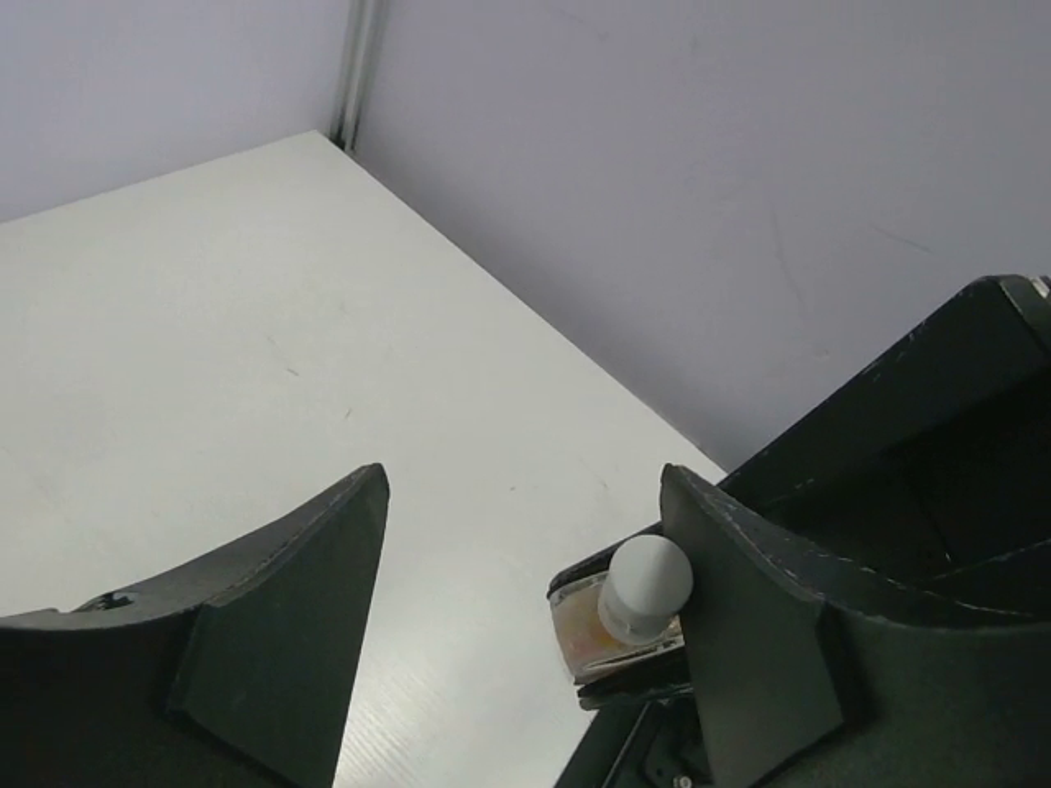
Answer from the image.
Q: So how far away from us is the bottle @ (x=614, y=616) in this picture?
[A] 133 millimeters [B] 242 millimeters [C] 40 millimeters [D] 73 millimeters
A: A
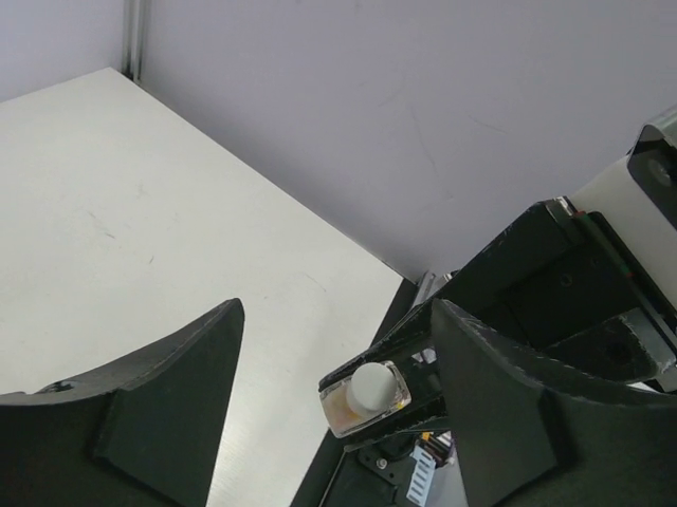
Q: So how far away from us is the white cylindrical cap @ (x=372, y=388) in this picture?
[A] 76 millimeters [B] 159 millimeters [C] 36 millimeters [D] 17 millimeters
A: B
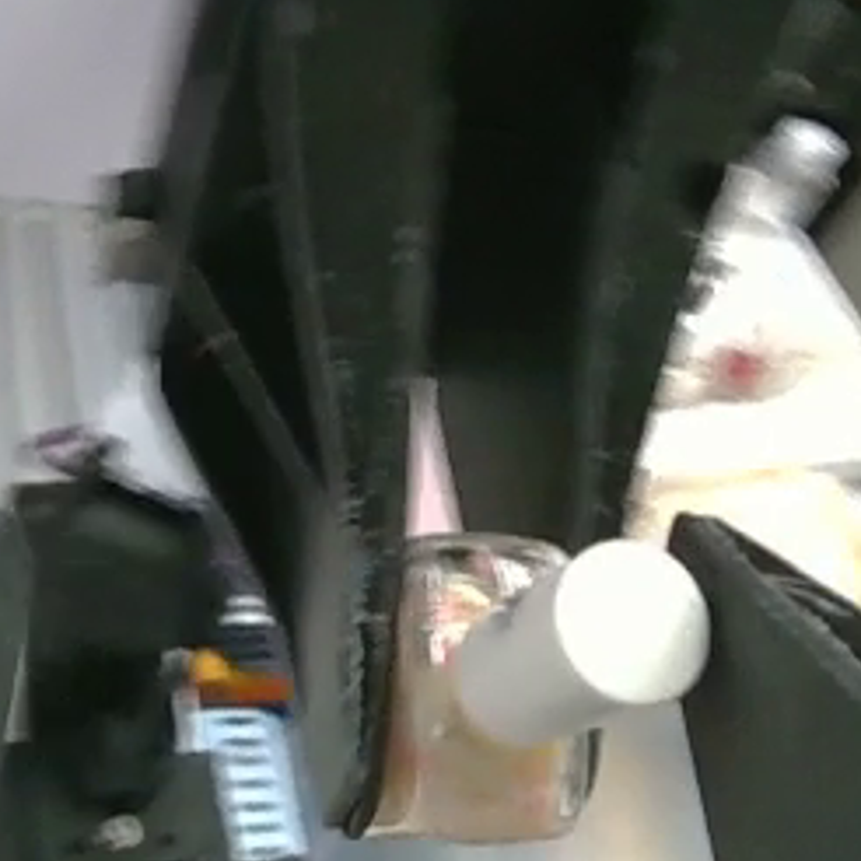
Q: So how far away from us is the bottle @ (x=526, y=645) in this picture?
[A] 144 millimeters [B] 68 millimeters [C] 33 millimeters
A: A
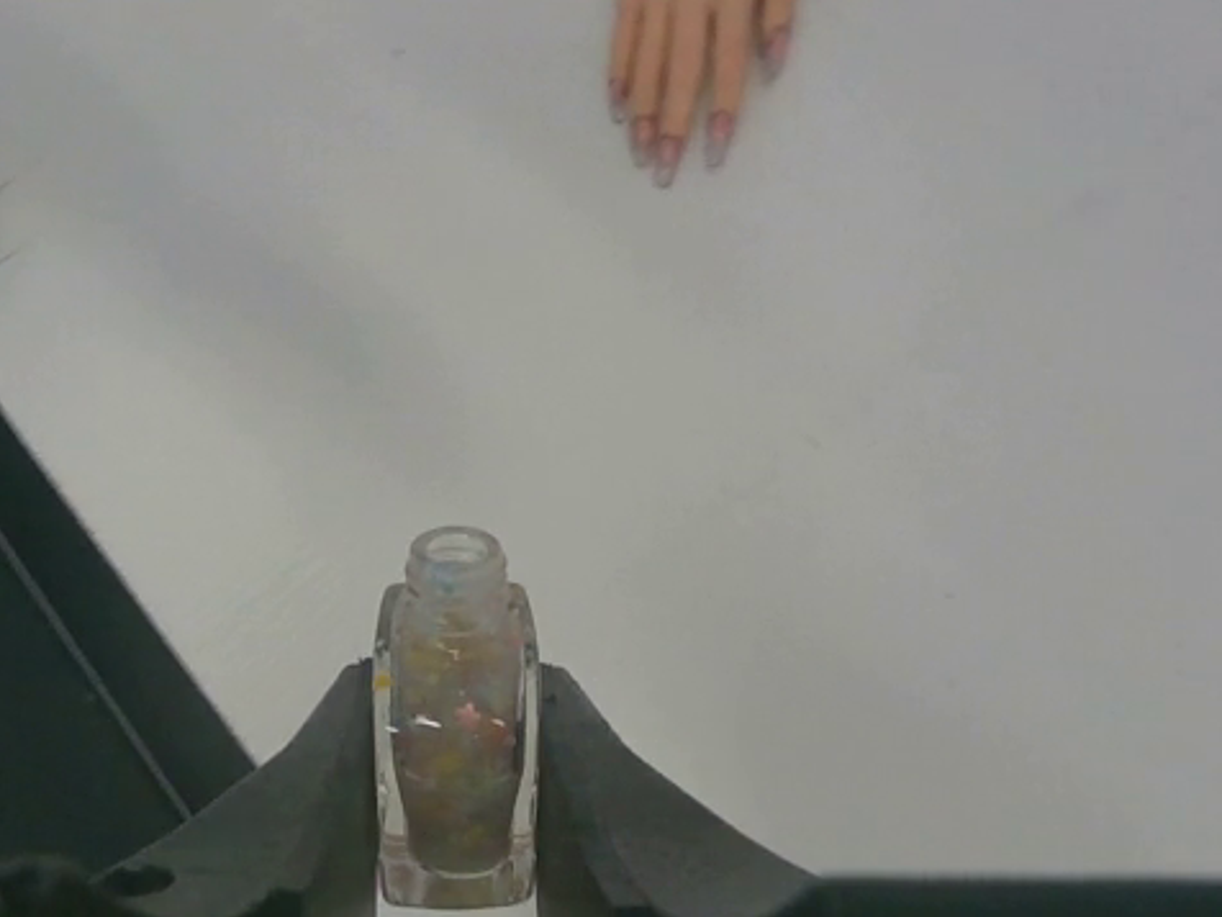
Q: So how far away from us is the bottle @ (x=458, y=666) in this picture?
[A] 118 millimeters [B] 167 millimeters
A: A
